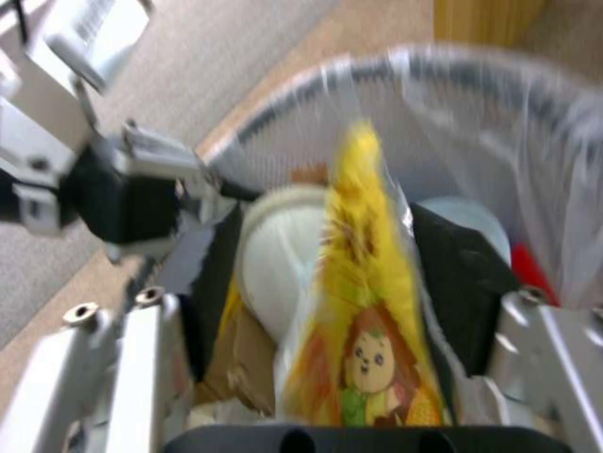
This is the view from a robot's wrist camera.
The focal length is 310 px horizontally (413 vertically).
which farther the spot at column 500, row 33 vs the spot at column 203, row 208: The spot at column 500, row 33
the spot at column 160, row 184 observed depth: 6.5 in
proximity winner the spot at column 147, row 212 vs the spot at column 447, row 22: The spot at column 147, row 212
the spot at column 151, row 197 camera distance: 6.5 in
depth to the spot at column 120, row 229: 6.3 in
straight-line distance the spot at column 120, row 229 to the spot at column 147, row 212: 0.6 in
